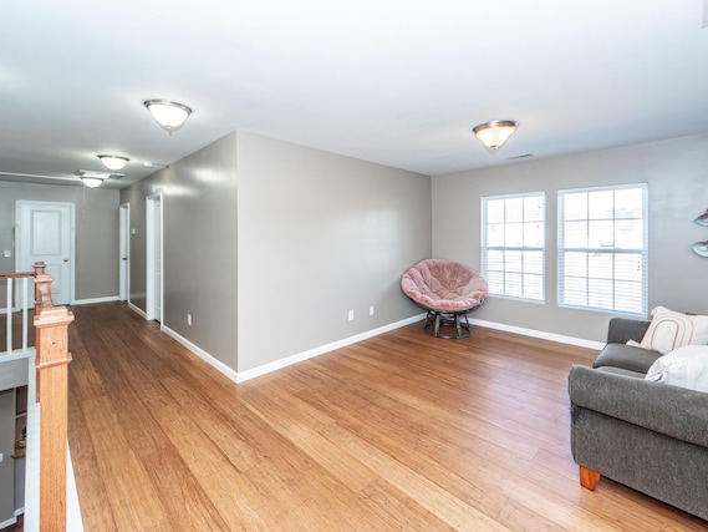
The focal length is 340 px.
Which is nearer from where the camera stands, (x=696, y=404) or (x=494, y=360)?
(x=696, y=404)

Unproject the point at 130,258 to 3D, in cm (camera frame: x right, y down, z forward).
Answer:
(-424, -14, 673)

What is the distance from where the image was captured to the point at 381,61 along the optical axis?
79.6 inches

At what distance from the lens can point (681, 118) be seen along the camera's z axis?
2.89 metres

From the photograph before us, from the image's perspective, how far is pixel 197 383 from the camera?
335 cm

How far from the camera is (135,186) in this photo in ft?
21.2

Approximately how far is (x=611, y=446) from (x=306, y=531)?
1584mm

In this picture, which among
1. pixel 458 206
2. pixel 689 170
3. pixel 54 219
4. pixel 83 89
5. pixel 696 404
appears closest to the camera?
pixel 696 404

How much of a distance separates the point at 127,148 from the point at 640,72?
4.79 metres

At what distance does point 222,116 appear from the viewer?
9.67 ft

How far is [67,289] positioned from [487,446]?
799 cm

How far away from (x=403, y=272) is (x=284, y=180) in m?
2.40

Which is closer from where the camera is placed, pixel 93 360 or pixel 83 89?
pixel 83 89

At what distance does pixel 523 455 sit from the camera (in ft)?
6.99

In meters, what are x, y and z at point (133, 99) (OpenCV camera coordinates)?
(-1.62, -1.23, 2.60)

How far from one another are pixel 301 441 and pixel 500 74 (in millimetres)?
2771

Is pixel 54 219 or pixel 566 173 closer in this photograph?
pixel 566 173

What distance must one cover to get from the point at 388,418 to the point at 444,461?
2.02ft

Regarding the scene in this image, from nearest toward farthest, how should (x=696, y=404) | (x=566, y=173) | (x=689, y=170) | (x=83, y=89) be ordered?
1. (x=696, y=404)
2. (x=83, y=89)
3. (x=689, y=170)
4. (x=566, y=173)

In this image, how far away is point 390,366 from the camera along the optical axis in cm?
366

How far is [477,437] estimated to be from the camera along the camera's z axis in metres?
2.34

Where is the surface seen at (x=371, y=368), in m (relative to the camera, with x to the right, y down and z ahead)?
(0.20, 1.09, 3.64)

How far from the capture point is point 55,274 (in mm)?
6792
